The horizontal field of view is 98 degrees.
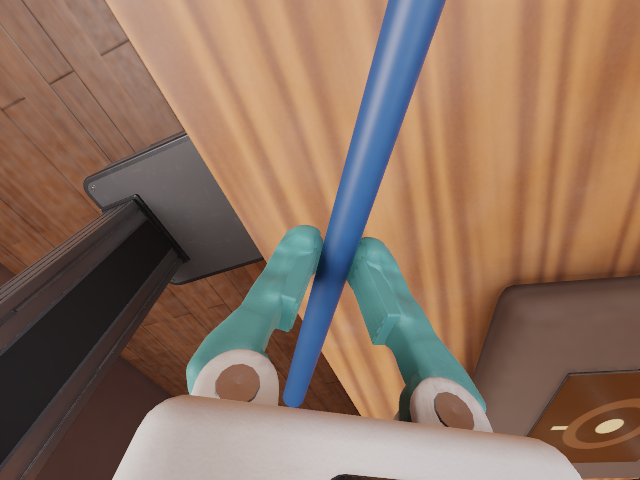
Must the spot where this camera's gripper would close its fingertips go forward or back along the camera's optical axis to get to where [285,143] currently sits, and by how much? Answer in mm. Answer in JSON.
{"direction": "forward", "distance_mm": 44}

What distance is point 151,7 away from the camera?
13.2 centimetres

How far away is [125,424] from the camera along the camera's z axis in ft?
4.94

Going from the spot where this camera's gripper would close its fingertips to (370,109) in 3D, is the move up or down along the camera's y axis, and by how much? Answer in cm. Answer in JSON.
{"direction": "up", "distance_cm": 4.2}

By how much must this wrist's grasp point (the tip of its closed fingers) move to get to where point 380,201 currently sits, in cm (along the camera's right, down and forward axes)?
(3.4, -3.1, 6.4)

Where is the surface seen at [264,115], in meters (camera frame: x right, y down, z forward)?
(-0.032, -0.071, 0.158)

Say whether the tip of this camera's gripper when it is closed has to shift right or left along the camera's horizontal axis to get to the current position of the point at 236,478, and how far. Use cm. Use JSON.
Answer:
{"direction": "left", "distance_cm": 1.7}

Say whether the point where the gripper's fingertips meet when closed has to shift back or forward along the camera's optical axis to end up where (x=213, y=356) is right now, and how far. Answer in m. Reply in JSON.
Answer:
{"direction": "back", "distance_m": 0.057}

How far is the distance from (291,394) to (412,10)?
0.597ft

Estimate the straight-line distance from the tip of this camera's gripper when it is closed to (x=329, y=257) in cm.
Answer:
1.5

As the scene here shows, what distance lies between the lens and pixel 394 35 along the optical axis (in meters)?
0.07

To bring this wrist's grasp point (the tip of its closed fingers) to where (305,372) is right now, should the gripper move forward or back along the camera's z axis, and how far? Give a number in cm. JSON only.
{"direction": "forward", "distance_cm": 2.9}

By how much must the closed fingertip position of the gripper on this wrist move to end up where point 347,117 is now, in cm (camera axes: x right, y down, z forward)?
(0.9, -7.5, 3.5)

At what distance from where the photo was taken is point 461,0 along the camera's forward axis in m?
0.13

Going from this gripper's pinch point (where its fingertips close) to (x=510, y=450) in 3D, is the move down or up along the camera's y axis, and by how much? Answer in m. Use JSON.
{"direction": "down", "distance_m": 0.029}

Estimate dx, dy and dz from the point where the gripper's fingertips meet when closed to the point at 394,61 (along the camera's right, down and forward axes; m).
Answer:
(0.013, -0.051, -0.052)

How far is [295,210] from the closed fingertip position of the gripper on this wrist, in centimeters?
7.7

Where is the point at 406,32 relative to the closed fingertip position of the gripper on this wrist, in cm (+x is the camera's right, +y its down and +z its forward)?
(1.5, -5.6, -5.6)
